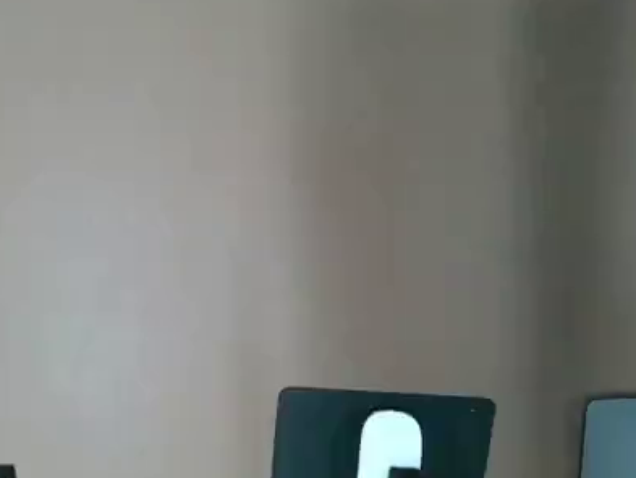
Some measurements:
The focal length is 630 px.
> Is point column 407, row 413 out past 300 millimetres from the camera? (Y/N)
Y
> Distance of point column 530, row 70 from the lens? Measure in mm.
About 569 millimetres.
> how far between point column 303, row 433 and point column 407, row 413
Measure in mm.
approx 99 millimetres
